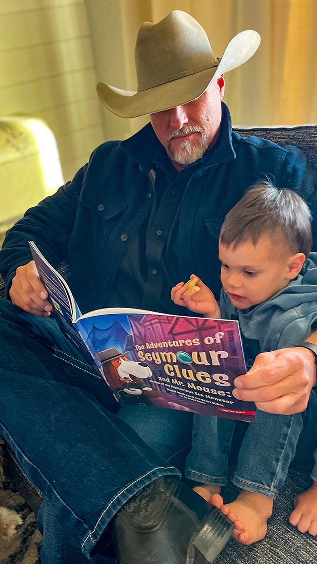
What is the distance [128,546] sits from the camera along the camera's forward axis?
2.25ft

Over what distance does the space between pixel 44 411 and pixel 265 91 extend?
1.28 m

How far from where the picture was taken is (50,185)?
6.95 feet

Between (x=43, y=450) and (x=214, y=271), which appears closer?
(x=43, y=450)

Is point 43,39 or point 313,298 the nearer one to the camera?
point 313,298

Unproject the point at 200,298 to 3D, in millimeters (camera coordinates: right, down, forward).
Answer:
(81, 32, 949)

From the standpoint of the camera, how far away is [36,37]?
6.82 ft

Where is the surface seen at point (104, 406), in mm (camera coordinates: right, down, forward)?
(-115, 262, 1029)

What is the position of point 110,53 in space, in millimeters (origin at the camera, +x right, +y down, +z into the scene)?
(-211, -1005, 2175)

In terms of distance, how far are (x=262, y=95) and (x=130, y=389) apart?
1185 millimetres

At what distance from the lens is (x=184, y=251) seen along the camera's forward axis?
3.42 feet

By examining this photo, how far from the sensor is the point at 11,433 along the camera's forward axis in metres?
0.83

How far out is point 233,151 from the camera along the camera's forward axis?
1.00m

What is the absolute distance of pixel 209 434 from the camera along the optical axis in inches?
34.9

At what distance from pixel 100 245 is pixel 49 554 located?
2.12 feet

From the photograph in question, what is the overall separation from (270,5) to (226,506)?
4.55 ft

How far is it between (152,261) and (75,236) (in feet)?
0.75

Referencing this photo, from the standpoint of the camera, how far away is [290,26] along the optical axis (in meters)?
1.48

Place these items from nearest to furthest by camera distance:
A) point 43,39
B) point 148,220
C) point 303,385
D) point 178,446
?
1. point 303,385
2. point 178,446
3. point 148,220
4. point 43,39

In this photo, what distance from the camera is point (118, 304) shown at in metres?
1.15

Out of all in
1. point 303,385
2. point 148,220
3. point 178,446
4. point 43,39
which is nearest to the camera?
point 303,385

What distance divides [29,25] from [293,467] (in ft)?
6.44

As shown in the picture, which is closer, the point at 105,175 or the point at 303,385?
the point at 303,385
